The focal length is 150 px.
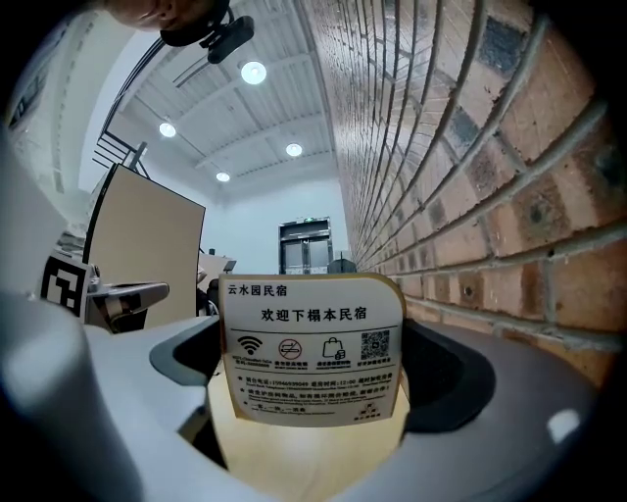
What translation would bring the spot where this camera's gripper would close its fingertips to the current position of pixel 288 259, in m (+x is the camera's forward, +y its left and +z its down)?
(4.862, 0.778, 0.335)

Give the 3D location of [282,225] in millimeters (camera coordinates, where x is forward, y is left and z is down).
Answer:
(5117, 1022, -812)

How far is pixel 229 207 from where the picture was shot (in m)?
5.644

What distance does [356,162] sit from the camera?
0.889m

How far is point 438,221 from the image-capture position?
0.192 m

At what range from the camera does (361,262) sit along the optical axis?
144.7 cm

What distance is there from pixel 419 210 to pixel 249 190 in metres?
6.449

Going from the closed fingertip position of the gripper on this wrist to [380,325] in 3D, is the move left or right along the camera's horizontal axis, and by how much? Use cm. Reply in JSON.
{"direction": "right", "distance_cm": 4.4}

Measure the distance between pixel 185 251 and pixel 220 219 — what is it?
5453mm

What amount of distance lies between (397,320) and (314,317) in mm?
46

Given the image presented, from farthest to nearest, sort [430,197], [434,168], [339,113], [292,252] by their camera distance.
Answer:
[292,252] > [339,113] > [430,197] > [434,168]

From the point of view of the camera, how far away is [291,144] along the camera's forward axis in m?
4.014

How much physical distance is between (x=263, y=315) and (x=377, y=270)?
72.9 centimetres

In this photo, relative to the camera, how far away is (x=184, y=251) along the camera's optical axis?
1.028 meters

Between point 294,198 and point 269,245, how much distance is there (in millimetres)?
1915

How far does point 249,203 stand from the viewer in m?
5.502

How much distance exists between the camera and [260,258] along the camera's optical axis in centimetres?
506.3

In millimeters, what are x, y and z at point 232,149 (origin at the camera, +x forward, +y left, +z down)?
(4078, 2656, -3320)

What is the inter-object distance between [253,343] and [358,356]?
0.058 m

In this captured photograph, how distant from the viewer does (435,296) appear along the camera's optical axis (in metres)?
0.211

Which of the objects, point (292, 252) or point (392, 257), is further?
point (292, 252)

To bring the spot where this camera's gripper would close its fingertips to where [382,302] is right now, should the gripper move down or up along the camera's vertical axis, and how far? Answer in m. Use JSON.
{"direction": "up", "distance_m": 0.024}

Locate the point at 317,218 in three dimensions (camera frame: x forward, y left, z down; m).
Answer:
(4.912, -0.215, -1.009)

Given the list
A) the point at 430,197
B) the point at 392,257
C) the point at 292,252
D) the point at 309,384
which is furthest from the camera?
the point at 292,252

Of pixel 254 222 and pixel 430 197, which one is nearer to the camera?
pixel 430 197

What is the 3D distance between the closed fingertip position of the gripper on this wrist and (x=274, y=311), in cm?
4.0

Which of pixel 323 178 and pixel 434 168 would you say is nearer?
pixel 434 168
